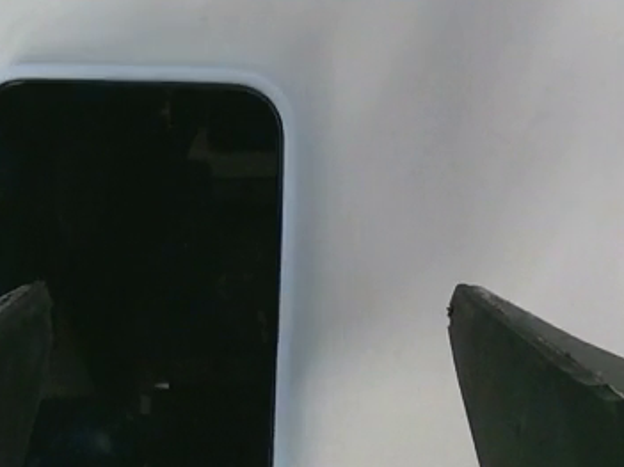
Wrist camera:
> Say how far point column 473, row 352 is from point column 614, row 331. Measure in centimetres.
6.9 centimetres
> Tell me the distance from the camera to point column 617, row 20. Measure in centimetres.
17.3 centimetres
> camera to point column 223, row 2 distance pls
Measure in centimetres.
16.0 centimetres
> What's the as-the-crow-flies distance from point column 223, row 2 to point column 617, row 20? Measure in centimetres.
9.5 centimetres
> depth of point column 473, row 352
Measure in centimetres.
13.8 centimetres
